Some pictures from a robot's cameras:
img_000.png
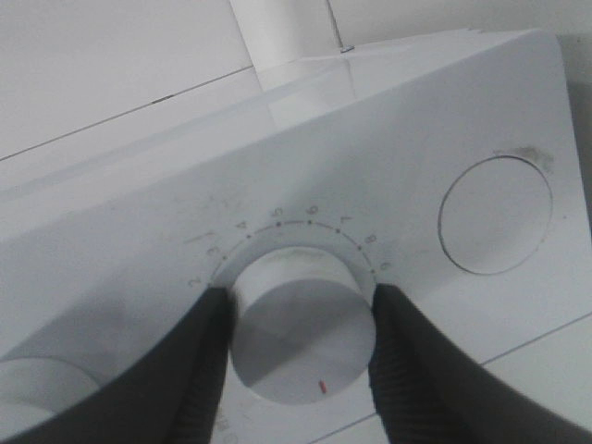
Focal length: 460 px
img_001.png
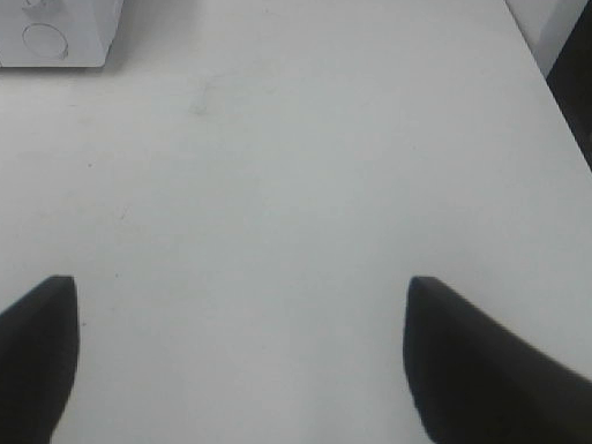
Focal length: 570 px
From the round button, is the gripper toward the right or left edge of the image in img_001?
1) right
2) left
1) right
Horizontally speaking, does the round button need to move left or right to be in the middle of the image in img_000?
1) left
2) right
1) left
